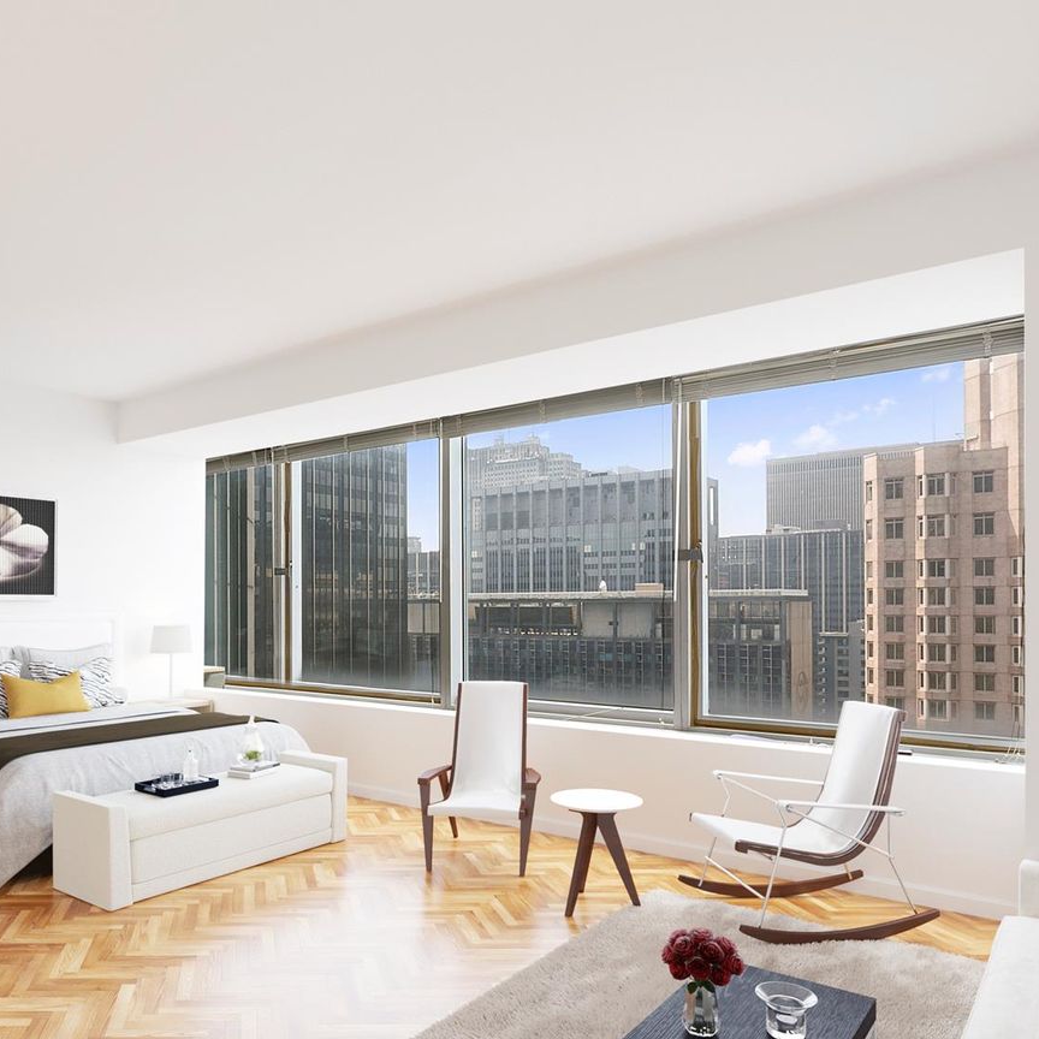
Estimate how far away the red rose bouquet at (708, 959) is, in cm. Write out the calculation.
Opposite edges: (662, 959), (742, 959)
Real size ≈ 20.5 cm
Size in pixels = 742 - 662 = 80 px
Focal length ≈ 900 px
Distance from the camera = focal length × real size / size in pixels = 900 × 20.5 / 80 = 230.6 cm
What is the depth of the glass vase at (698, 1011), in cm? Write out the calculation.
Opposite edges: (700, 985), (701, 1038)
Real size ≈ 13.5 cm
Size in pixels = √((701 - 700)² + (1038 - 985)²) = 53 px
Distance from the camera = focal length × real size / size in pixels = 900 × 13.5 / 53 = 229.2 cm
